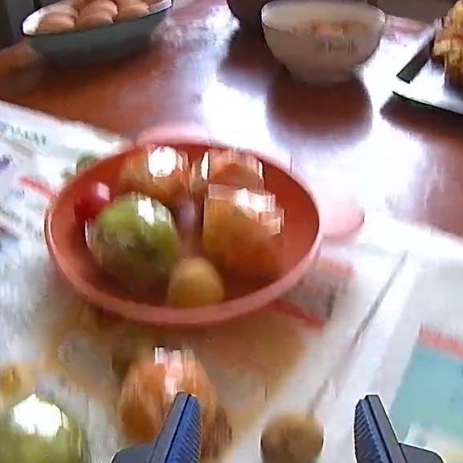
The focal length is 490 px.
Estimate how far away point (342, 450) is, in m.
0.187
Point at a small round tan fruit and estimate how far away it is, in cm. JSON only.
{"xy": [292, 437], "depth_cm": 17.1}
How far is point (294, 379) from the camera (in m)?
0.210
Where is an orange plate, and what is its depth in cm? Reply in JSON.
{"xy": [65, 238], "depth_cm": 24.7}
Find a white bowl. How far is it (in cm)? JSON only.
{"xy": [320, 42], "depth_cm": 37.3}
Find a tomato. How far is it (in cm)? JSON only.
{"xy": [96, 194], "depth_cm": 25.7}
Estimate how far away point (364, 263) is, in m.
0.257
